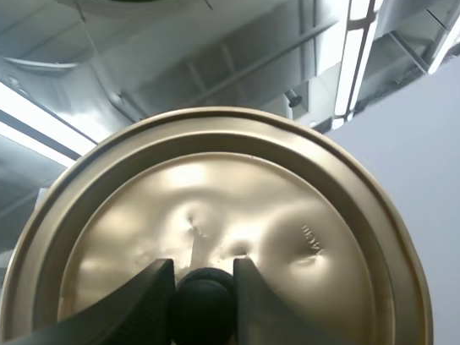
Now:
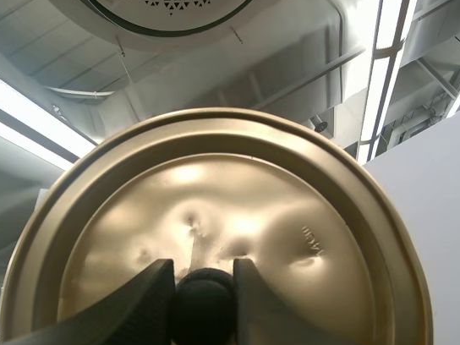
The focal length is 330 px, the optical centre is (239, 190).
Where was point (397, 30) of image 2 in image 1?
[371, 1]
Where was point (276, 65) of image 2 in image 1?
[249, 36]
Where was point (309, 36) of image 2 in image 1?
[282, 5]
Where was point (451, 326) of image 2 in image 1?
hidden
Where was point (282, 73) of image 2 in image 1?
[255, 45]
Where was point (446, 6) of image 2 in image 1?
out of view
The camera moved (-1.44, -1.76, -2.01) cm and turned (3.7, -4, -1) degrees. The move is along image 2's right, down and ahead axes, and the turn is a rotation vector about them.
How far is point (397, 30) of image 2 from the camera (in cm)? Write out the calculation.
In image 1: (371, 1)
Lens distortion: small
With the camera's turn undone = (371, 1) rotated by (-3.7, 4, 1) degrees = (397, 26)
Parallax in y = 26 - 30 = -4 px, too small to triangulate
Depth ~ 105.6 cm
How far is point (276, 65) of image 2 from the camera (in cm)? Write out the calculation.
In image 1: (249, 36)
Lens distortion: small
With the camera's turn undone = (249, 36) rotated by (-3.7, 4, 1) degrees = (274, 61)
Parallax in y = 61 - 65 = -4 px, too small to triangulate
Depth ~ 165.4 cm
